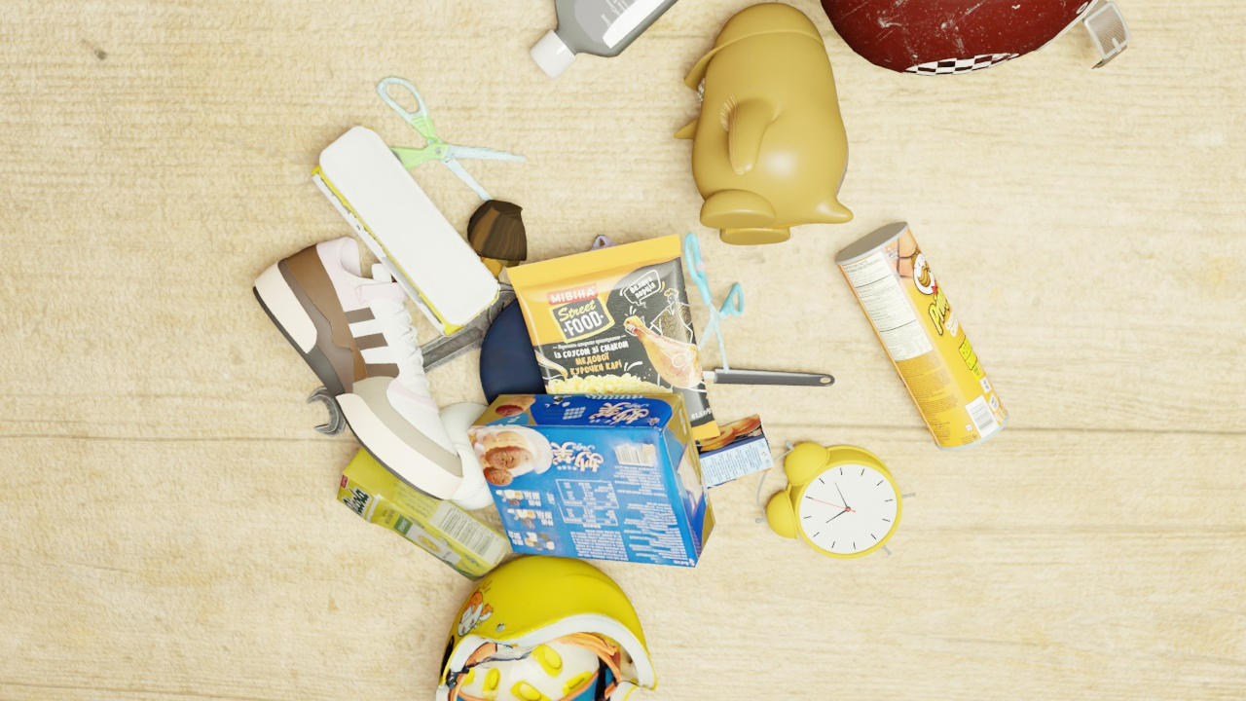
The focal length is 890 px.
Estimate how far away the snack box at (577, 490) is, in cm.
85.8
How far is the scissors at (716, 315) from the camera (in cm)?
84.6
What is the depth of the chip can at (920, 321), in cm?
86.2
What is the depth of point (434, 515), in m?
0.896
